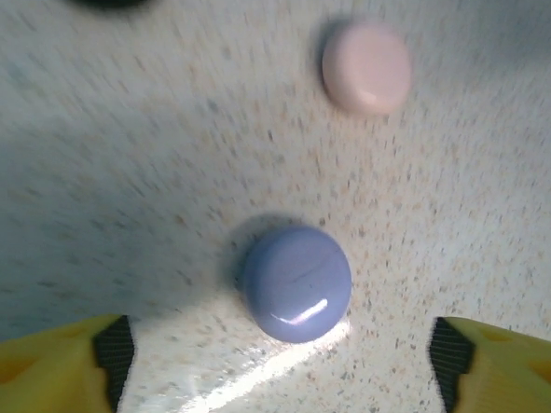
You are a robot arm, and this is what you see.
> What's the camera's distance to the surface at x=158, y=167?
14.7 centimetres
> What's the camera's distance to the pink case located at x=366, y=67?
17.1 centimetres
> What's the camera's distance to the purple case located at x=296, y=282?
14.7 centimetres
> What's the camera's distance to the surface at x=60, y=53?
13.5 centimetres
